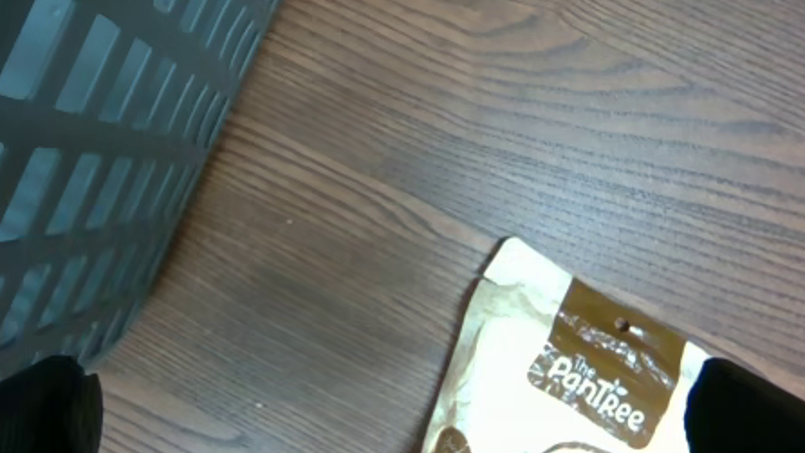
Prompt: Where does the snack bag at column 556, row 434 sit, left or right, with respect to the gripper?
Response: Right

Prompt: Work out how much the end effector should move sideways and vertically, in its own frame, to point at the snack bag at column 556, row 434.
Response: 0.095 metres to the right; 0.176 metres down

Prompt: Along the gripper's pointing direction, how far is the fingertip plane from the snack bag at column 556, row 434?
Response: ~0.144 metres

